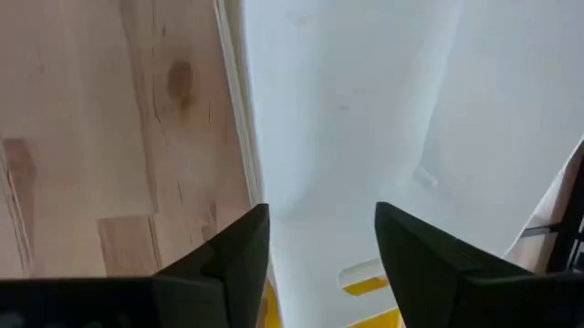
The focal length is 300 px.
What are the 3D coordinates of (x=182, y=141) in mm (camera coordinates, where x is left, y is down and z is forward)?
(88, -18, 219)

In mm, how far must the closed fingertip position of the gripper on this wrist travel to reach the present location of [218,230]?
165

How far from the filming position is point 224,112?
0.730 feet

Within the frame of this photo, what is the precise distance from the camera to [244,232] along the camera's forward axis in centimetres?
7.9

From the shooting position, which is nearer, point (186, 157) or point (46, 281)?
point (46, 281)

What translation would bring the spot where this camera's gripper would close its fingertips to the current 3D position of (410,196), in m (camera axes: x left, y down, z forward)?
(-0.097, 0.012, 0.184)

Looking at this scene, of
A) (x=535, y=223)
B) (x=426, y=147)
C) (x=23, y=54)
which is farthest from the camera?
(x=535, y=223)

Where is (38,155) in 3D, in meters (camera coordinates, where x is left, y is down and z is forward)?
(0.174, -0.007, 0.194)

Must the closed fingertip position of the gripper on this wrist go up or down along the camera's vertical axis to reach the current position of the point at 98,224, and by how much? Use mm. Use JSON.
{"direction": "down", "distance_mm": 25}

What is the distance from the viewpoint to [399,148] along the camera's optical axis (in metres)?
0.27

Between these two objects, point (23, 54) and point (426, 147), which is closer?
point (23, 54)

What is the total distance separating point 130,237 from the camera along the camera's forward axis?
0.751ft

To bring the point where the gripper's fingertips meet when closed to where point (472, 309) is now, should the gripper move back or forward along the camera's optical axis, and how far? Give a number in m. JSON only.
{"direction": "back", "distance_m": 0.053}

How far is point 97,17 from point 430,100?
0.26m

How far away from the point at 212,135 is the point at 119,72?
0.236 feet

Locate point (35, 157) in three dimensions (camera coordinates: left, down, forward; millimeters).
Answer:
(176, -6, 194)

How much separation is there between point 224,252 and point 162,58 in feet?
0.59

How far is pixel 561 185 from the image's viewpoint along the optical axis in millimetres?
371

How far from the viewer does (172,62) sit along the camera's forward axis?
0.20m

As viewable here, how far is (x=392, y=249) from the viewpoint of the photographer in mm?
90

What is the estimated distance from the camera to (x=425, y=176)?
0.952 ft

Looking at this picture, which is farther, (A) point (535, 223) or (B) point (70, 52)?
(A) point (535, 223)

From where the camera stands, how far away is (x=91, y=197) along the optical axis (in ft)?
0.69

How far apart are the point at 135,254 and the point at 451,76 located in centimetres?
30.4

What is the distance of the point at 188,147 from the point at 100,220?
3.32 inches

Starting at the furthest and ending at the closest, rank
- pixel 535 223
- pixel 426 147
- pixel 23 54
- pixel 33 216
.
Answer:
pixel 535 223 > pixel 426 147 > pixel 33 216 > pixel 23 54
